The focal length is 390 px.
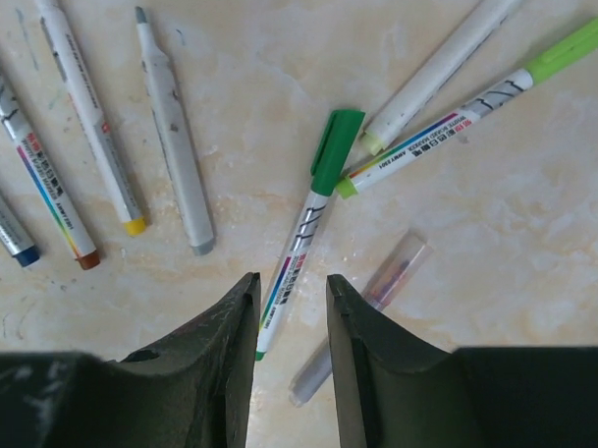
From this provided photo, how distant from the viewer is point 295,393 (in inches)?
8.98

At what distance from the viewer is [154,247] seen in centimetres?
19.9

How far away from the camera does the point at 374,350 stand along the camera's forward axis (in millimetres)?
74

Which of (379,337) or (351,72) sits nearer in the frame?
(379,337)

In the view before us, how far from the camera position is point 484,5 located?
16.4cm

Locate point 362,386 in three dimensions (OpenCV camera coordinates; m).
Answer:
(0.012, 0.030, 0.071)

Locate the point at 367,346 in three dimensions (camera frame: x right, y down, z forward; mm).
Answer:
(14, 25, 78)

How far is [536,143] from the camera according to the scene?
18.8 cm

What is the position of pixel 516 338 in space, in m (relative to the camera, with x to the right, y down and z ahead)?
(0.129, 0.068, 0.224)

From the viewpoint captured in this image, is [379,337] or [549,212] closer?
[379,337]

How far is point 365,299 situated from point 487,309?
7.3 cm

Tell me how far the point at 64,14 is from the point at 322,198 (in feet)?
0.444

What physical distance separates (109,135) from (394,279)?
0.513 ft

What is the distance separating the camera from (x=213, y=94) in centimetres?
17.6

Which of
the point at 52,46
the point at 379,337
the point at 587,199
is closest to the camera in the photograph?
the point at 379,337

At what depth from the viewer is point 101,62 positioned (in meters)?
0.170

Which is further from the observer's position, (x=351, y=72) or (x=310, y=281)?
(x=310, y=281)

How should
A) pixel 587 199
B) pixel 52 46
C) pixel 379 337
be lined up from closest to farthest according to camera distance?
pixel 379 337 → pixel 52 46 → pixel 587 199

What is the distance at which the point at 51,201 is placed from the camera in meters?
0.179

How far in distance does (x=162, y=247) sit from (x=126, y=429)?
16.6 cm

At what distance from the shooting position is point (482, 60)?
17.5 centimetres

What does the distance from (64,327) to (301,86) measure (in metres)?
0.181

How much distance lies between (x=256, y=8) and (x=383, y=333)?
0.147 m
